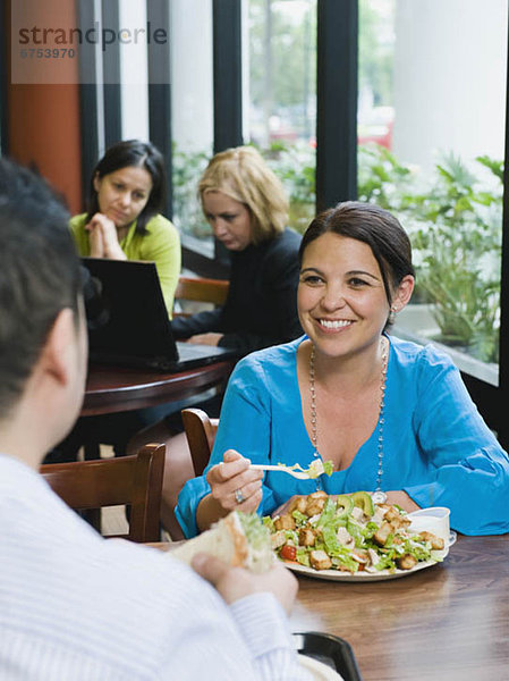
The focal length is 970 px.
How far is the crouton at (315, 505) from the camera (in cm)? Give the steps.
Edge pixels: (317, 492), (317, 514)
Actual size ≈ 3.6 cm
Apparent size = 514 - 492 = 22 px
Depth = focal length × actual size / apparent size = 970 × 3.6 / 22 = 158.7 cm
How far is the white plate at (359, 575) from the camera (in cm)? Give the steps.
Edge pixels: (287, 568), (448, 552)
Actual size ≈ 24.0 cm
Apparent size = √((448 - 287)² + (568 - 552)²) = 162 px
Depth = focal length × actual size / apparent size = 970 × 24.0 / 162 = 143.7 cm
